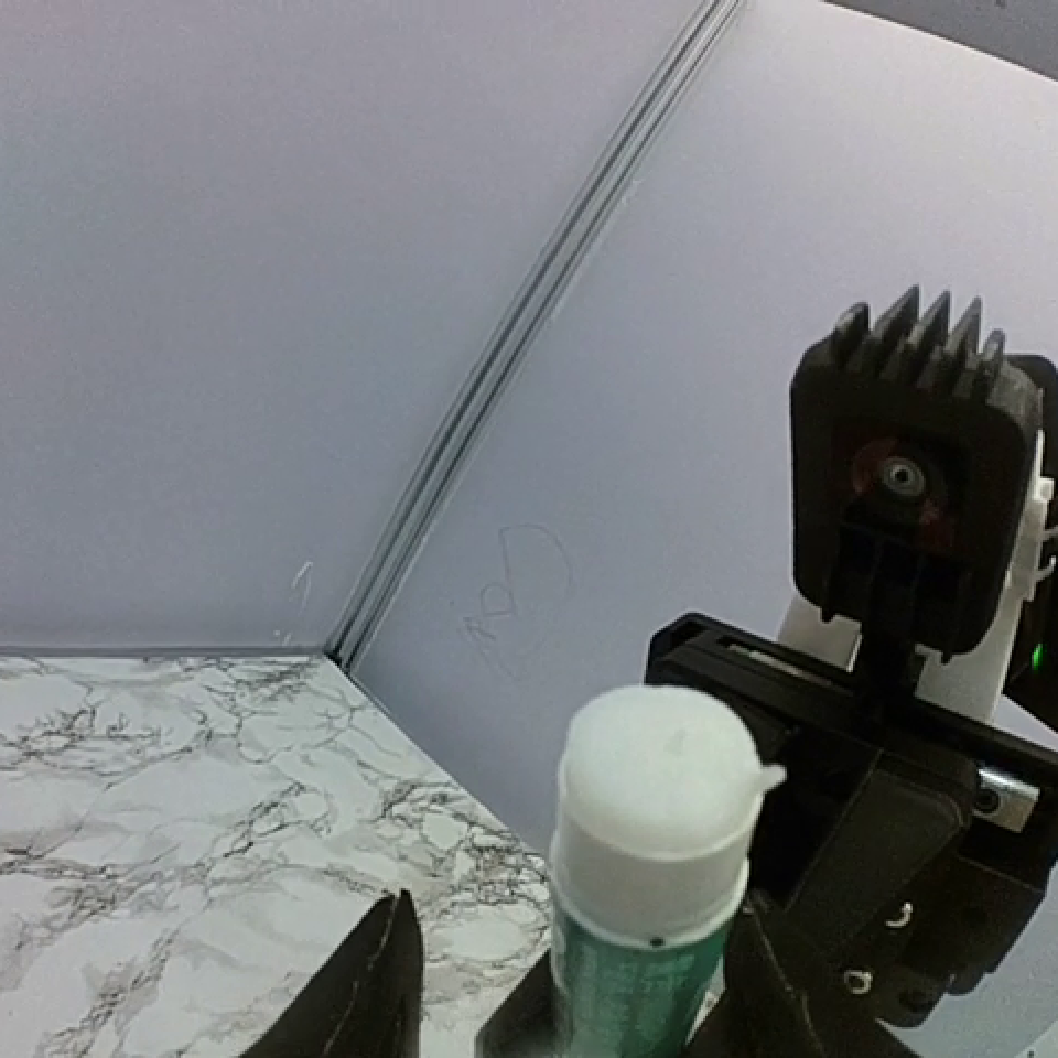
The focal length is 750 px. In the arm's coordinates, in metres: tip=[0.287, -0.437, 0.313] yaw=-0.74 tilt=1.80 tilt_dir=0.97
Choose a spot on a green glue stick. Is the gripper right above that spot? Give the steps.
Green glue stick: at (664, 781)
Spot straight below the gripper: (528, 989)
Offset right in the picture ≈ -0.013 m, after correcting for the viewing angle (in raw pixels, the point is right of the landing spot)
Offset up in the picture ≈ -0.030 m, after correcting for the viewing angle (in raw pixels, the point is above the landing spot)
Picture right, in the arm's axes = (cos(yaw), sin(yaw)) = (cos(-0.74), sin(-0.74)) = (0.738, -0.674)
Picture up, in the arm's axes = (-sin(yaw), cos(yaw)) = (0.674, 0.738)
Move = offset right × picture right + offset up × picture up = -0.013 × (0.738, -0.674) + (-0.030) × (0.674, 0.738) = (-0.030, -0.013) m
Goal = tip + move = (0.287, -0.437) + (-0.030, -0.013) = (0.257, -0.450) m
Length of the move = √((-0.030)² + (-0.013)²) = 0.033 m
Lined up (within 0.02 m)? 0.033 ≥ 0.02, so no
